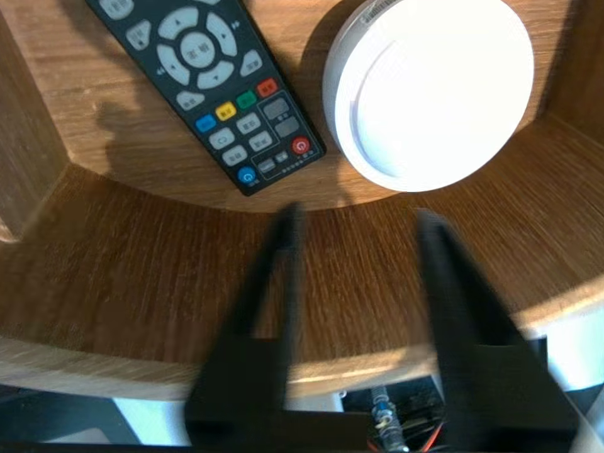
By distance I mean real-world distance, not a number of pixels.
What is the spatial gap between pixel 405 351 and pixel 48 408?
0.880ft

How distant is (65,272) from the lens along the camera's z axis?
0.159 meters

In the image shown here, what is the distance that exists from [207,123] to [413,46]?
0.094 meters

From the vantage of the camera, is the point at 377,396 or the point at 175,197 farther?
the point at 377,396

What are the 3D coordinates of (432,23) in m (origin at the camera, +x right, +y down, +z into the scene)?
(0.044, -0.069, 0.136)

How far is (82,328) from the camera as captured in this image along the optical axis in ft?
0.477

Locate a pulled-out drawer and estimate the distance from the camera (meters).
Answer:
[112, 284], 0.166 meters

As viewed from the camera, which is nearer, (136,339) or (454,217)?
(136,339)

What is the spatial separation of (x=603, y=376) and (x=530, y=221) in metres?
0.327

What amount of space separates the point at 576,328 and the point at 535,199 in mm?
225

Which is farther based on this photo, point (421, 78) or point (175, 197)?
point (175, 197)

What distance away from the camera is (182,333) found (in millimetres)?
162

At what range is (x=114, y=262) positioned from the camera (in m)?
0.176

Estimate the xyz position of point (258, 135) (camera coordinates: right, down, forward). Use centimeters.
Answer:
(-2.0, -4.2, 19.3)

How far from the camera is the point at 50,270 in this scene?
0.156 m

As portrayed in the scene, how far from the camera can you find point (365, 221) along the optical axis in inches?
9.02

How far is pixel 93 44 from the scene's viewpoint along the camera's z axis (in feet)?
0.590

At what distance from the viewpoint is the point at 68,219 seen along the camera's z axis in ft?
0.591

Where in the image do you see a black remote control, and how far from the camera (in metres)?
[207,81], 0.175 metres
